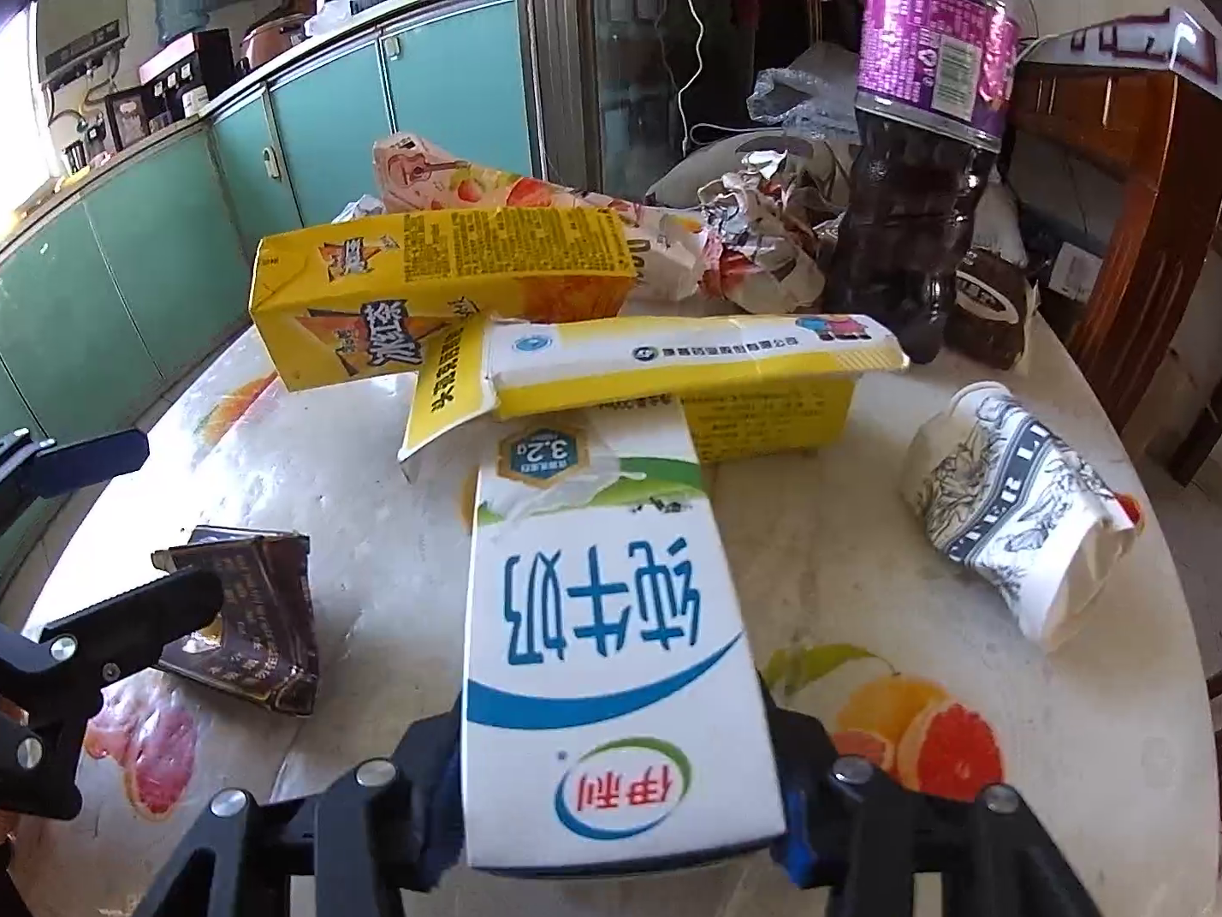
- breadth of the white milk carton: 49 millimeters
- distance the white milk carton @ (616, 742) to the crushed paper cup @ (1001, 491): 136 millimeters
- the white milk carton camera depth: 79 millimeters
